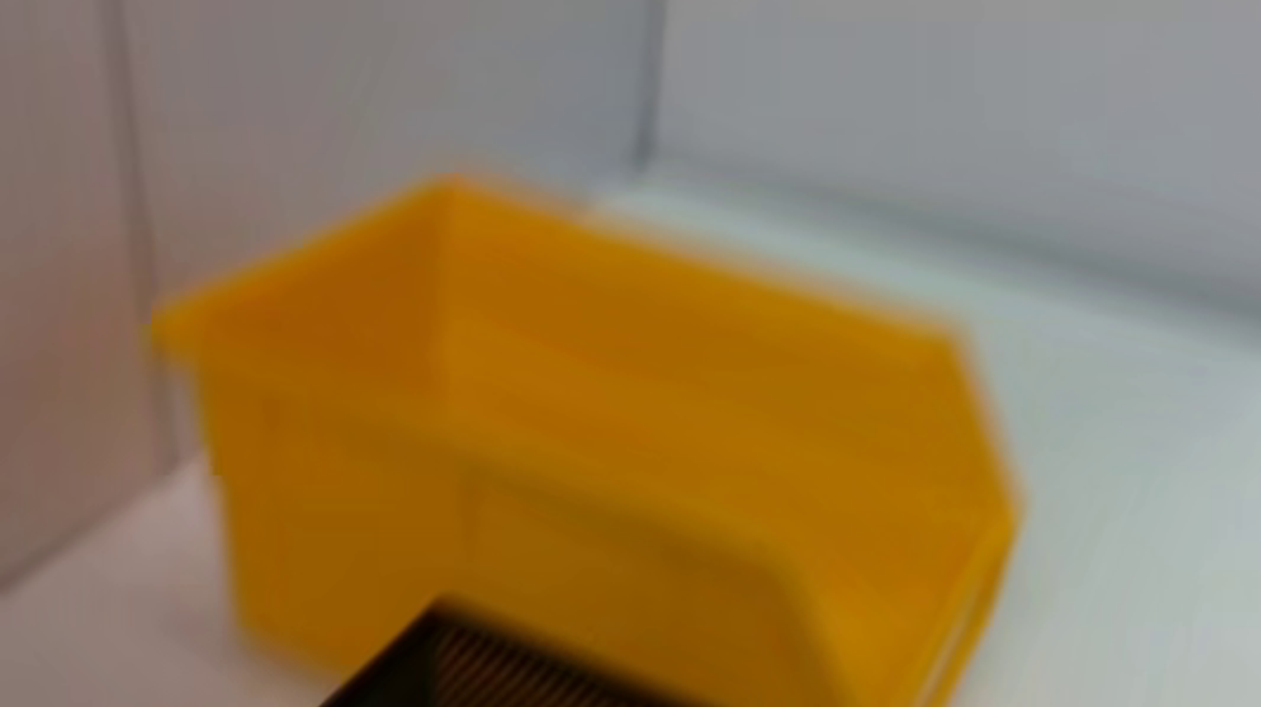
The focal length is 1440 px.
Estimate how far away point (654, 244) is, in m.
0.46
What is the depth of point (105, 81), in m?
0.43
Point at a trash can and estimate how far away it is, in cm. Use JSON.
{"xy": [595, 438], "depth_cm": 49.7}
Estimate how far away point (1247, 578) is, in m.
0.54
